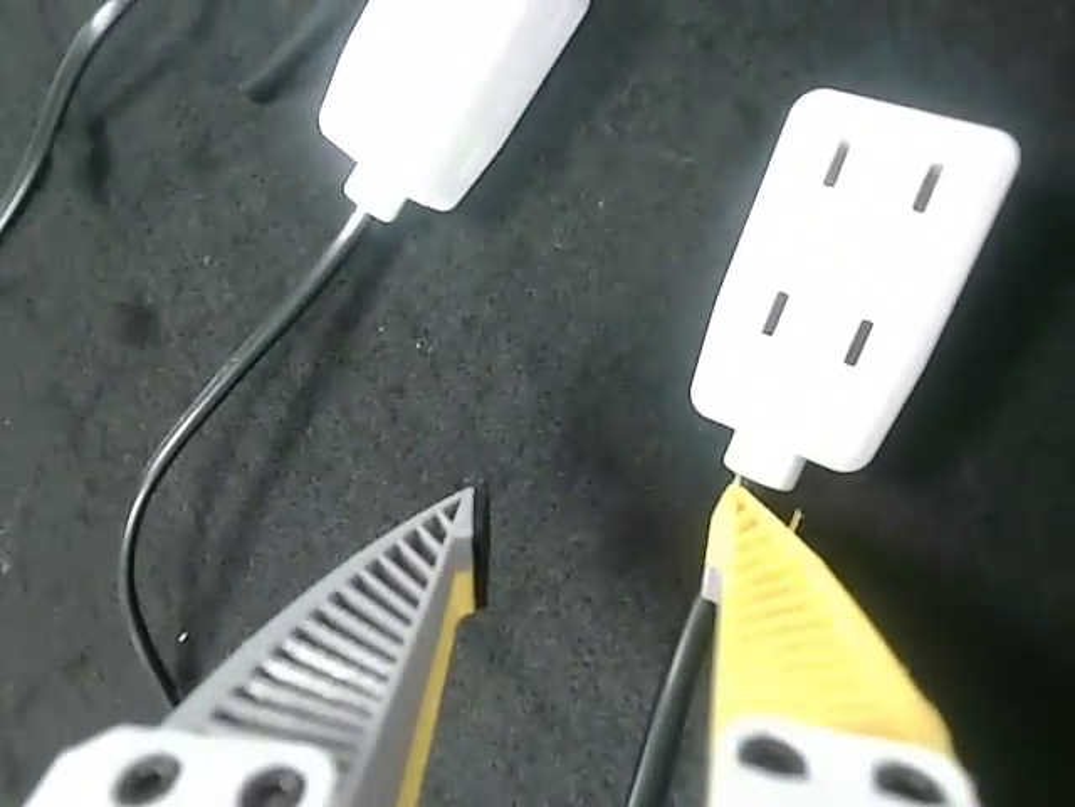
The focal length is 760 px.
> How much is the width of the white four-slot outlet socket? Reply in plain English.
3.0 cm wide.
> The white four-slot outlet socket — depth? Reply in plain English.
It's roughly 10.6 cm from the lens.
